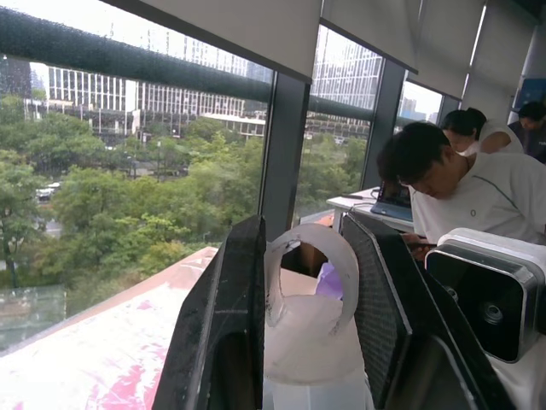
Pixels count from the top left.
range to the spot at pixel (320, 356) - 9.1 centimeters
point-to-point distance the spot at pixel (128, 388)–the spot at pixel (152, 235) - 76.0 centimeters
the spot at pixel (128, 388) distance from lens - 37.1 centimeters
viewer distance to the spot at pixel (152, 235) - 108.9 centimeters
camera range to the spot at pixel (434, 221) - 107.0 centimeters
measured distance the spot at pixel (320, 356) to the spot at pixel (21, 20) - 86.1 centimeters
